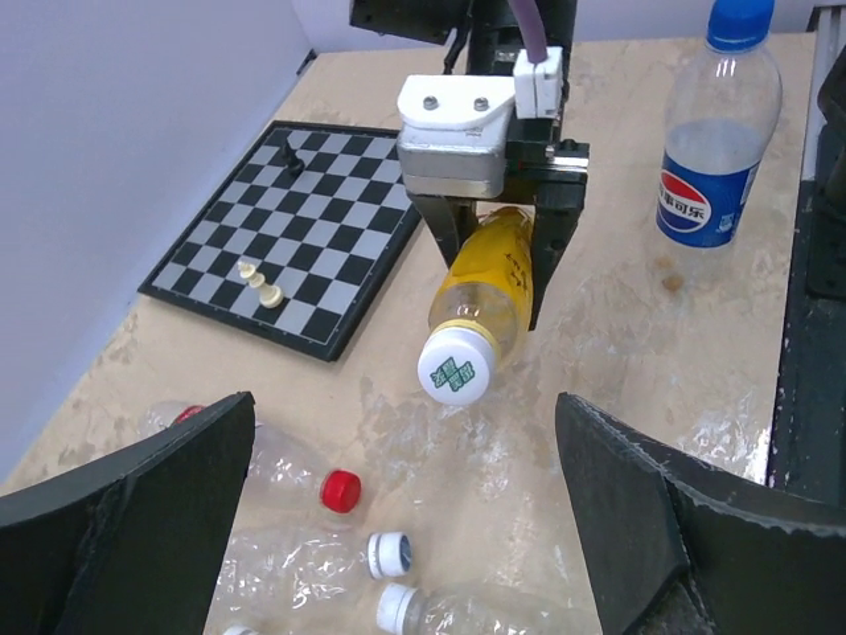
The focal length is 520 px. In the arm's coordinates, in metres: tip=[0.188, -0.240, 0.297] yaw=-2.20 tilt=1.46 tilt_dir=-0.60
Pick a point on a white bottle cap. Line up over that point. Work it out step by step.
White bottle cap: pixel (394, 601)
Where the gripper would land: (538, 570)
Error right in the image ≈ -0.092 m
Error up in the image ≈ -0.020 m
Image right, in the arm's axes = (cos(yaw), sin(yaw)) = (cos(-2.20), sin(-2.20)) = (-0.589, -0.808)
Image up, in the arm's axes = (-sin(yaw), cos(yaw)) = (0.808, -0.589)
Move = error right · image right + error up · image up = -0.092 · (-0.589, -0.808) + (-0.020) · (0.808, -0.589) = (0.038, 0.086) m
Goal = tip + move = (0.188, -0.240) + (0.038, 0.086) = (0.226, -0.154) m
Length of the move = √(0.038² + 0.086²) = 0.094 m
Lined up before the move (within 0.02 m)? 0.094 ≥ 0.02, so no
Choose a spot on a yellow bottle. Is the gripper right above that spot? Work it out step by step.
Yellow bottle: pixel (480, 316)
Where the gripper would land: (538, 570)
Error right in the image ≈ 0.015 m (measured in the arm's xy plane; from this camera angle, the point appears left of the landing spot)
Error up in the image ≈ 0.064 m
Image right, in the arm's axes = (cos(yaw), sin(yaw)) = (cos(-2.20), sin(-2.20)) = (-0.589, -0.808)
Image up, in the arm's axes = (-sin(yaw), cos(yaw)) = (0.808, -0.589)
Move = error right · image right + error up · image up = 0.015 · (-0.589, -0.808) + 0.064 · (0.808, -0.589) = (0.043, -0.050) m
Goal = tip + move = (0.188, -0.240) + (0.043, -0.050) = (0.231, -0.290) m
Length of the move = √(0.043² + (-0.050)²) = 0.066 m
Lined up (within 0.02 m)? 0.066 ≥ 0.02, so no
